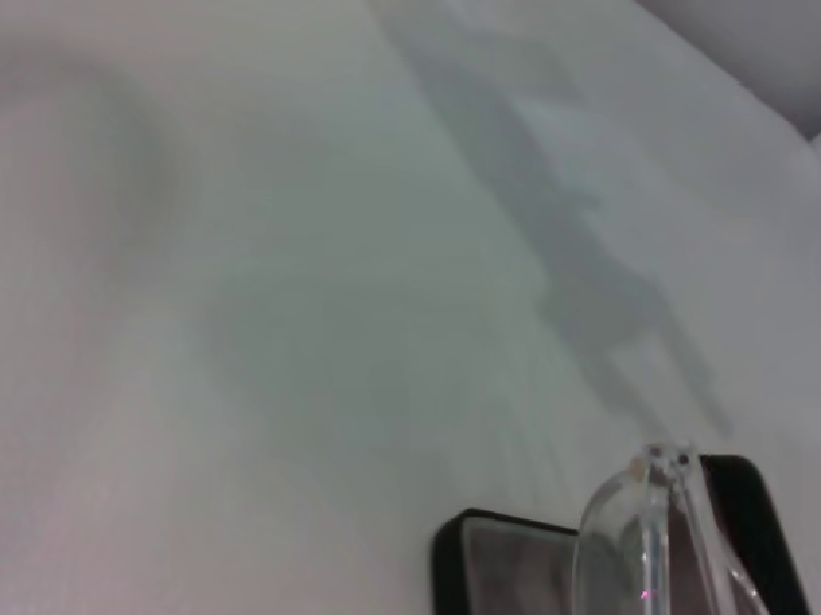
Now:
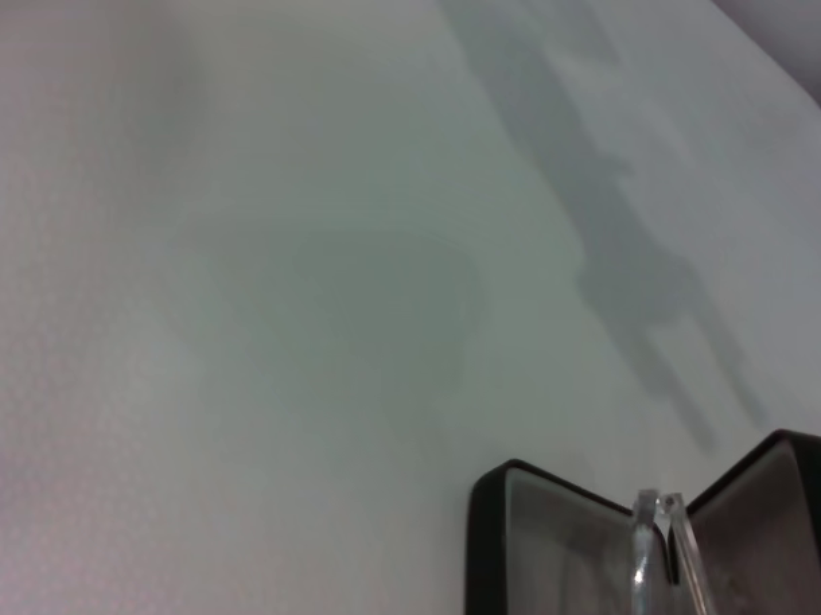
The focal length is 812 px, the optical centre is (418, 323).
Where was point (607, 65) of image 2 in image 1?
[572, 104]
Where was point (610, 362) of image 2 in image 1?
[572, 387]
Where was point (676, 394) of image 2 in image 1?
[640, 414]
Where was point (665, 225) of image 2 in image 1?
[631, 253]
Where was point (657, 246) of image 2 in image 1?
[622, 274]
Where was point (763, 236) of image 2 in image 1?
[734, 257]
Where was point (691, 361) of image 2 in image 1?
[656, 382]
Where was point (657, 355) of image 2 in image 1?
[621, 378]
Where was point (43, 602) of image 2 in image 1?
out of view
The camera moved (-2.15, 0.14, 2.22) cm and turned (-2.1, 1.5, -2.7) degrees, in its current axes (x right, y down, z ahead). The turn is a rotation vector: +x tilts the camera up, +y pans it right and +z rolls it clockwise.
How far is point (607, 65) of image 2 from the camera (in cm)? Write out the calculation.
Same point in image 1: (572, 104)
Lens distortion: small
With the camera's turn undone = (572, 104) rotated by (2.1, -1.5, 2.7) degrees = (562, 80)
Disparity in x = 562 - 607 = -45 px
Pixels from centre = 562 - 418 = 144 px
Depth = (focal length · move right - pixels from centre · move ahead) / disparity = (812 · (-2.15) - 144 · 2.22) / (-45) = (-1745.8 - 319.68) / (-45) = -2065.48 / (-45) = 45.9 cm
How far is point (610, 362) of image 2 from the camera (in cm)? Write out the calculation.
Same point in image 1: (572, 387)
Lens distortion: small
With the camera's turn undone = (572, 387) rotated by (2.1, -1.5, 2.7) degrees = (547, 364)
Disparity in x = 547 - 610 = -63 px
Pixels from centre = 547 - 418 = 129 px
Depth = (focal length · move right - pixels from centre · move ahead) / disparity = (812 · (-2.15) - 129 · 2.22) / (-63) = (-1745.8 - 286.38) / (-63) = -2032.18 / (-63) = 32.3 cm
